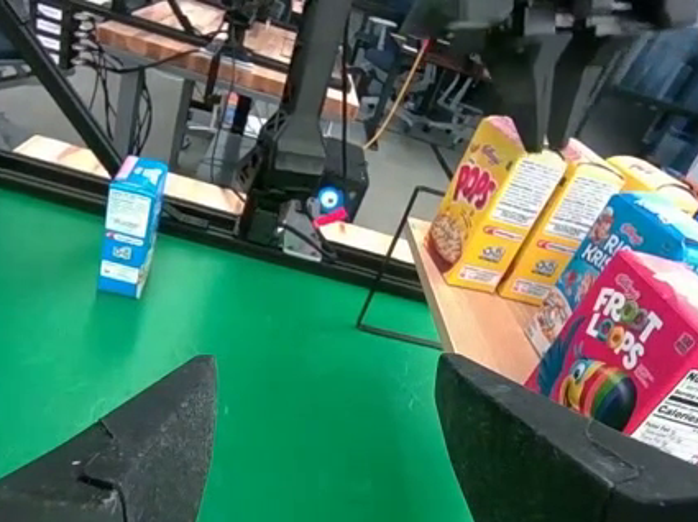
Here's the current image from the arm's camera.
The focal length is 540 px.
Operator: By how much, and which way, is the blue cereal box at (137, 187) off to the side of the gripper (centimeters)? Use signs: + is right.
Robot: -14.6
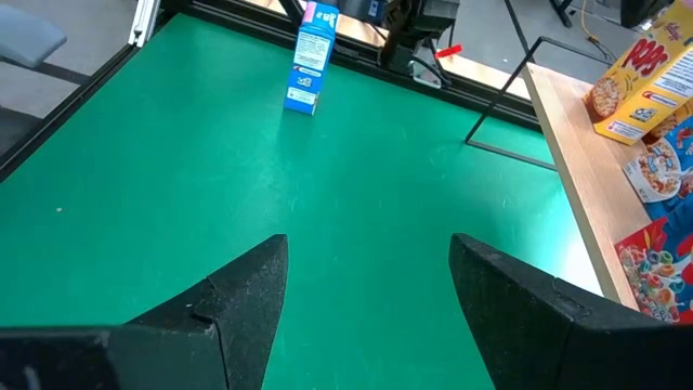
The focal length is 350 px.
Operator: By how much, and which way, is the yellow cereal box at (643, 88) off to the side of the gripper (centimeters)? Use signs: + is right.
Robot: +28.4
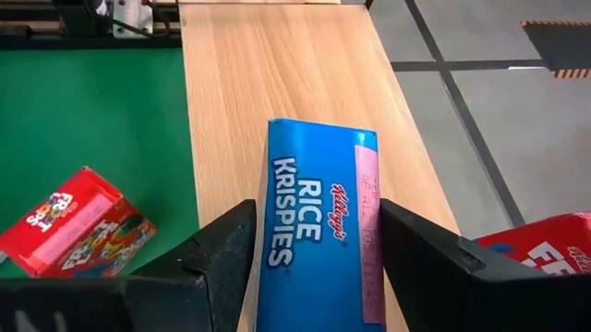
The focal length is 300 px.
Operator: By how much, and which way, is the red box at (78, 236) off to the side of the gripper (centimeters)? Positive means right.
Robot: -16.3
